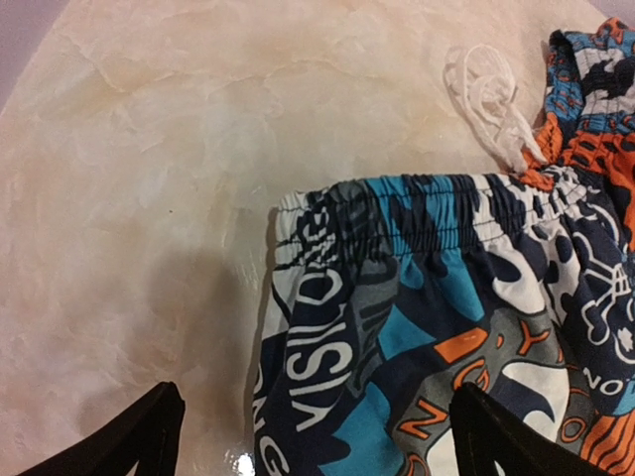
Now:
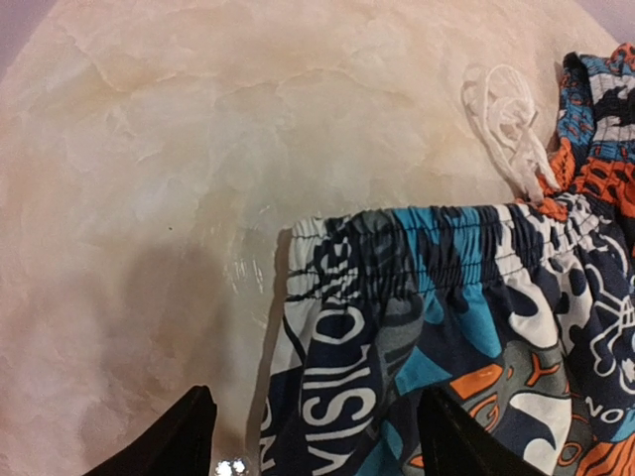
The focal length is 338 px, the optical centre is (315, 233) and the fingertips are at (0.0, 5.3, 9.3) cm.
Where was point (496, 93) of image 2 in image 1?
[477, 72]
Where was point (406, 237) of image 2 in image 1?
[378, 203]
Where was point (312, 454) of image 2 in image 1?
[295, 409]
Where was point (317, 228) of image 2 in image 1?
[299, 201]
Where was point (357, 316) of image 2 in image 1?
[335, 278]
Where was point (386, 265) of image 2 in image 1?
[360, 229]
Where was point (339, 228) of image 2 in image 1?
[319, 200]
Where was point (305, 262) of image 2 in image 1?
[289, 233]
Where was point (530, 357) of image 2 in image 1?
[519, 325]
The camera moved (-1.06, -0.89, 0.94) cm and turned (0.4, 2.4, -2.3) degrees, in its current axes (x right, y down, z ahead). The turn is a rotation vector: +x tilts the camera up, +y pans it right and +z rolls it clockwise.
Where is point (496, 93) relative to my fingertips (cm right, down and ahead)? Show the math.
In image 1: (477, 72)
Lens distortion: significant, but it mostly cancels in the depth
With the camera's turn undone = (477, 72) rotated by (-0.4, -2.4, 2.3) degrees = (466, 84)
Disparity in x = 466 − 496 = -30 px
Pixels from centre = 466 − 315 = 151 px
Depth = (focal length × move right − pixels from centre × move ahead) ÷ disparity = (338 × (-1.06) − 151 × 0.94) ÷ (-30) = (-358.28 − 141.94) ÷ (-30) = -500.22 ÷ (-30) = 16.7 cm
Right of the camera ≈ 10.6 cm
Down from the camera ≈ -8.2 cm
From the fingertips = (right, down, depth) − fingertips = (10.6, -8.2, 16.7) − (0.0, 5.3, 9.3) = (10.6, -13.5, 7.4) cm
Between the fingers? no
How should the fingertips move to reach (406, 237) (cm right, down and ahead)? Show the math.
In image 1: (378, 203)
Lens distortion: small
With the camera's turn undone = (378, 203) rotated by (-0.4, -2.4, 2.3) degrees = (365, 208)
Disparity in x = 365 − 406 = -41 px
Pixels from centre = 365 − 315 = 50 px
Depth = (focal length × move right − pixels from centre × move ahead) ÷ disparity = (338 × (-1.06) − 50 × 0.94) ÷ (-41) = (-358.28 − 47) ÷ (-41) = -405.28 ÷ (-41) = 9.9 cm
Right of the camera = (x − centre x) × depth ÷ focal length = (406 − 315) × 9.9 ÷ 338 = 2.7 cm
Down from the camera = (y − centre y) × depth ÷ focal length = (237 − 233) × 9.9 ÷ 338 = 0.1 cm
From the fingertips = (right, down, depth) − fingertips = (2.7, 0.1, 9.9) − (0.0, 5.3, 9.3) = (2.7, -5.2, 0.6) cm
Between the fingers? no
